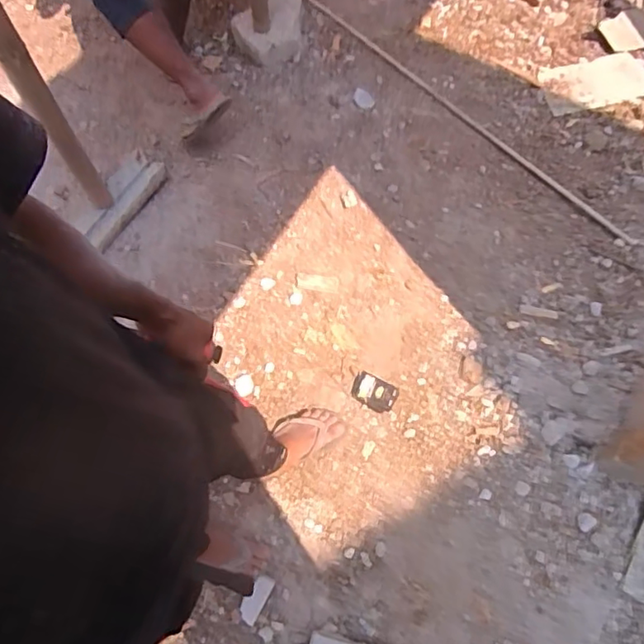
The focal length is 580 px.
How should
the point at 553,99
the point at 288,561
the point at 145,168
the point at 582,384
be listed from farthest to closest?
1. the point at 553,99
2. the point at 145,168
3. the point at 582,384
4. the point at 288,561

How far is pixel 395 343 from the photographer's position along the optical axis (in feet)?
4.937

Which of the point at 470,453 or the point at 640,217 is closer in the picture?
the point at 470,453

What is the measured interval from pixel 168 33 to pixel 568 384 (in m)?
1.346

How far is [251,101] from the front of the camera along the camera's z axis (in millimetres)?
1744

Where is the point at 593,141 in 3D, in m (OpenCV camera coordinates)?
(0.804, -0.536, 1.719)

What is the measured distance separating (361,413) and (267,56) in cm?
114.0

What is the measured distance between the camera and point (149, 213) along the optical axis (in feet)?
5.238

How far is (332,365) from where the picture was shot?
147.2 centimetres

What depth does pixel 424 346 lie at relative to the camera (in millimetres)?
1502

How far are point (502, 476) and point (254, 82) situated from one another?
136.3 cm

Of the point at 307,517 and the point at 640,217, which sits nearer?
the point at 307,517

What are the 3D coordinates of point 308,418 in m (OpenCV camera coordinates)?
(-0.033, 0.230, 1.393)

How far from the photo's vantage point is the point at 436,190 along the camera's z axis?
65.16 inches

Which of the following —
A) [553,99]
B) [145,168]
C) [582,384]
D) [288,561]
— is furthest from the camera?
[553,99]

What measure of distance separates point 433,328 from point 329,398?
33.1 cm

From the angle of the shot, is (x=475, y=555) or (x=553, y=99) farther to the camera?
(x=553, y=99)

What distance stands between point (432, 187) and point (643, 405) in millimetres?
773

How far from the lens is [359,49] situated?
1.838 metres

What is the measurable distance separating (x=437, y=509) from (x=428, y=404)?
0.246 metres

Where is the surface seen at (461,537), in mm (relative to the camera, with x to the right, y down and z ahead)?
(314, 488, 1337)

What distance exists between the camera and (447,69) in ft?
6.032

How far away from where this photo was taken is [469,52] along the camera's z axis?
1.851m
